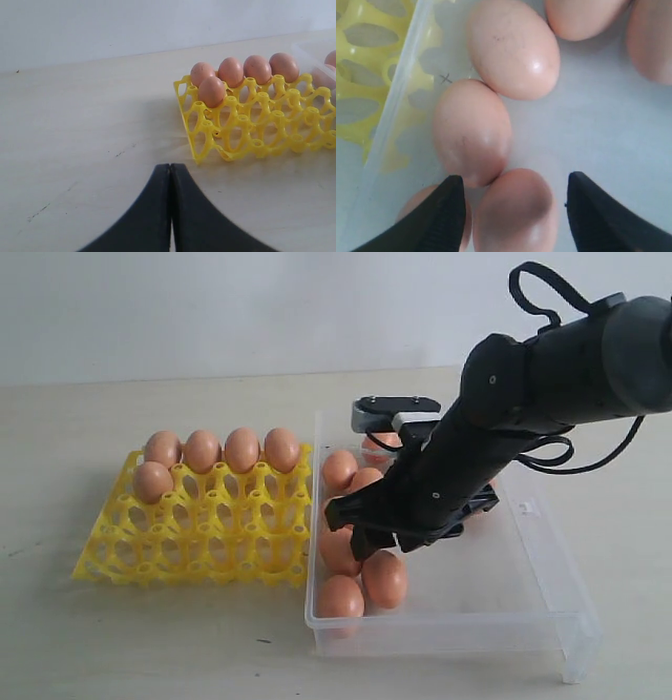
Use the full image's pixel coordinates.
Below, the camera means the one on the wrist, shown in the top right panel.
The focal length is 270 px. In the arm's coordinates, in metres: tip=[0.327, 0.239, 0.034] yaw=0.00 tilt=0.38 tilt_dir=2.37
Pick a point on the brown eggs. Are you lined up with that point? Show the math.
Brown eggs: at (515, 217)
Spot straight below the gripper: (522, 183)
Gap right in the picture ~ -0.001 m
Gap up in the picture ~ -0.012 m
Picture right, in the arm's axes = (cos(yaw), sin(yaw)) = (cos(0.00), sin(0.00)) = (1.000, 0.000)
Picture up, in the arm's axes = (-sin(yaw), cos(yaw)) = (0.000, 1.000)
Move = gap right * picture right + gap up * picture up = -0.001 * (1.000, 0.000) + (-0.012) * (0.000, 1.000) = (-0.001, -0.012) m
Target = tip + move = (0.327, 0.239) + (-0.001, -0.012) = (0.326, 0.227) m
Distance to move = sqrt((-0.001)**2 + (-0.012)**2) = 0.012 m
Lined up (within 0.02 m)? 0.012 < 0.02, so yes
